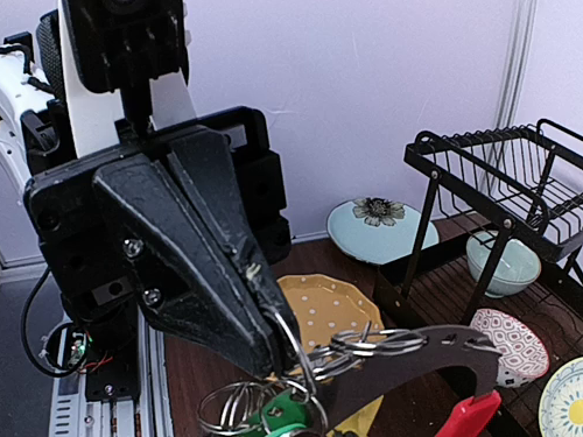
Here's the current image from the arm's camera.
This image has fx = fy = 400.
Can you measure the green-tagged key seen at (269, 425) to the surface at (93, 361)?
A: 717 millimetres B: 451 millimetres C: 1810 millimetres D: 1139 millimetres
B
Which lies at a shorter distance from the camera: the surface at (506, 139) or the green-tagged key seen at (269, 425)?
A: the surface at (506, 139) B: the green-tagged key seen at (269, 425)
B
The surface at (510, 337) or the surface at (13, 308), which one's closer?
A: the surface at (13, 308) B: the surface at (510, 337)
B
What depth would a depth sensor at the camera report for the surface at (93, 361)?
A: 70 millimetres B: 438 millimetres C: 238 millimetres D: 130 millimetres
B
